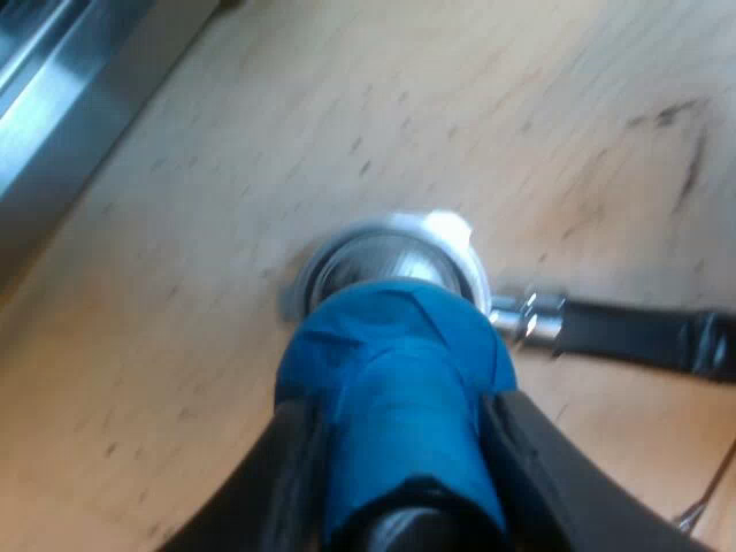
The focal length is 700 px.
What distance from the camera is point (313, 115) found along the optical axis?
248 mm

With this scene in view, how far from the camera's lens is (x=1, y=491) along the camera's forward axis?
0.730 feet

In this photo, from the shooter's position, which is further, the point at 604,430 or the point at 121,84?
the point at 604,430

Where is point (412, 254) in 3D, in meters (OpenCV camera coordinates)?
(0.011, -0.013, 0.225)

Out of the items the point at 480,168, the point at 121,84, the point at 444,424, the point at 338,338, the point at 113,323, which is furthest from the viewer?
the point at 480,168

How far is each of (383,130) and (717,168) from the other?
0.133 m

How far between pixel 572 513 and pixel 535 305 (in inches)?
6.87

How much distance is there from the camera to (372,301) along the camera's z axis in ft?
0.457

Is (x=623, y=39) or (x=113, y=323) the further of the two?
(x=623, y=39)

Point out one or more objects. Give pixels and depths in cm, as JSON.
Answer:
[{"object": "blue tamper", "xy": [391, 391], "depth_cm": 11.5}]

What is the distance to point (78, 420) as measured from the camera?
0.228 metres

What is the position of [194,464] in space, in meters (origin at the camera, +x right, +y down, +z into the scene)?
(-0.061, 0.057, 0.234)

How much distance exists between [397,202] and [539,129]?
62mm

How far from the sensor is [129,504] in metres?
0.229

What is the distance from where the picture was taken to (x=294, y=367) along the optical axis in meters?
0.139

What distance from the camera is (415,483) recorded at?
8.8 cm

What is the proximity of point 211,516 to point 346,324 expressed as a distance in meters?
0.060

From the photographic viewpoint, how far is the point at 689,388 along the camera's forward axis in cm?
26.8
